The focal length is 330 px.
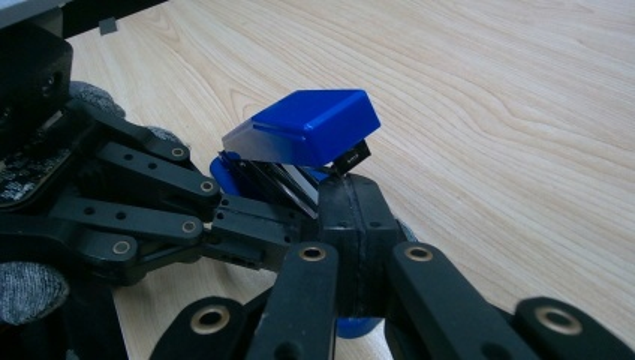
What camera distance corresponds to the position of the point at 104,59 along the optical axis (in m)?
0.35

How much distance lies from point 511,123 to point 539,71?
0.07 metres

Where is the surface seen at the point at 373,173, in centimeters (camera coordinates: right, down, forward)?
(3.4, -0.4, 19.3)

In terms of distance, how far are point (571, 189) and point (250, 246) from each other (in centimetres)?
16.3

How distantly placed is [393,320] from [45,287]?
0.10 meters

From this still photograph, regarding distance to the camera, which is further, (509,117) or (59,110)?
(509,117)

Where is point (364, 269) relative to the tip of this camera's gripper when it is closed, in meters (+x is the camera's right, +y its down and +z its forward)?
(0.003, 0.015, -0.034)

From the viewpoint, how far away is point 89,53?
0.37 metres

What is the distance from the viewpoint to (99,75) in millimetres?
330

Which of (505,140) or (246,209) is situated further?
(505,140)

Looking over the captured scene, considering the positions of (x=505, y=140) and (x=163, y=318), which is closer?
(x=163, y=318)

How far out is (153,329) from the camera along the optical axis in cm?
15.0

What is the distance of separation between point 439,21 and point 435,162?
0.18 metres

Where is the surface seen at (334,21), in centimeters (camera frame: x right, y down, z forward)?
(1.8, -16.2, 33.3)

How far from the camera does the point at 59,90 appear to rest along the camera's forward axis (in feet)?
0.35

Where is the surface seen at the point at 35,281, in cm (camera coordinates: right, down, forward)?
(-8.4, 3.0, 9.6)

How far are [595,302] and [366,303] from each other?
0.12 m

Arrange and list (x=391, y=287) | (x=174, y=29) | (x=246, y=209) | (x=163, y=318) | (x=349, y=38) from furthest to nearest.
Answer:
(x=174, y=29) > (x=349, y=38) > (x=163, y=318) > (x=246, y=209) > (x=391, y=287)

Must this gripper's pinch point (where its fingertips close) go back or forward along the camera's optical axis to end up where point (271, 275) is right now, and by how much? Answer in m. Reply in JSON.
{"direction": "forward", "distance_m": 0.048}

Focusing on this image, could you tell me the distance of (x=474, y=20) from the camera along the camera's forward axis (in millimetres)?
294

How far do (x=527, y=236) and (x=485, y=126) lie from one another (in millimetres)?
80

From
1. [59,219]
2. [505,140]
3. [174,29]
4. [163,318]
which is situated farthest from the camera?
[174,29]

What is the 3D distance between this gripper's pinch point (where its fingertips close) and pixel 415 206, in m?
0.08

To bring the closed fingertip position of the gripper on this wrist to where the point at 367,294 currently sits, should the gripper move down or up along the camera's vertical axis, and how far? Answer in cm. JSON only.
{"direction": "down", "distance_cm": 2.1}

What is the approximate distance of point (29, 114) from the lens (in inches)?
3.94

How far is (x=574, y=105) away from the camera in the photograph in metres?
0.20

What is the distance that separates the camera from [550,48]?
0.817 feet
